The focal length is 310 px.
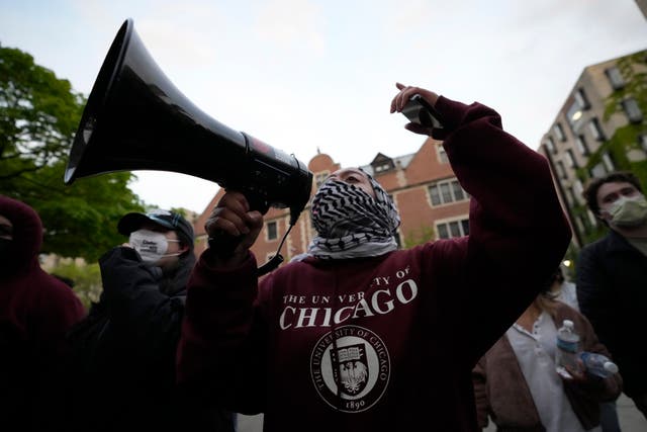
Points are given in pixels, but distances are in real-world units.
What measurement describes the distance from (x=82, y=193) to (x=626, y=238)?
1109 cm

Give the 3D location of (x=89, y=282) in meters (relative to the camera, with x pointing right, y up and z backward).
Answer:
(-21.49, -6.13, -28.50)

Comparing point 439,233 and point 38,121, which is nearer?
point 38,121

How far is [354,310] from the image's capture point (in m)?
1.21

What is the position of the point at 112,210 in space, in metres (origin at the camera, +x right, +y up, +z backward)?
(-5.78, 0.14, -8.51)

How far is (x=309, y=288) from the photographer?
1.38 meters

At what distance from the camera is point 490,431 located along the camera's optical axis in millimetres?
4547

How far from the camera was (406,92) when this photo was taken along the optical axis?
1196 millimetres

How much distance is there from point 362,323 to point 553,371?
2192mm

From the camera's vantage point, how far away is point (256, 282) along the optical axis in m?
1.26

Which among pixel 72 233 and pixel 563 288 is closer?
pixel 563 288

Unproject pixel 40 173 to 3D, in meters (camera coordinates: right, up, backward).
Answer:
(-7.68, 1.15, -8.43)

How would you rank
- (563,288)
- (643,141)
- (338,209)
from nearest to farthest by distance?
(338,209)
(563,288)
(643,141)

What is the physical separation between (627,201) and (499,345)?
1.81 metres

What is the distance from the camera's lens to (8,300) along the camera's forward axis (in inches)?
85.5

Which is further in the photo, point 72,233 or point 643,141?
point 643,141

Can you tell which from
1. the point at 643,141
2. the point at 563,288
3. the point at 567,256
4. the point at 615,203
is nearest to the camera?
the point at 615,203

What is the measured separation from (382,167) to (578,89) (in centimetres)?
1683

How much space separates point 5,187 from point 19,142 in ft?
4.06

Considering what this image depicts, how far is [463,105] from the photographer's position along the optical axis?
1146mm

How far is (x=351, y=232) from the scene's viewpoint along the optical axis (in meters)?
1.52

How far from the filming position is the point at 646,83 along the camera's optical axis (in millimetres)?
13547

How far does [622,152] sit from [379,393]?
81.6 ft
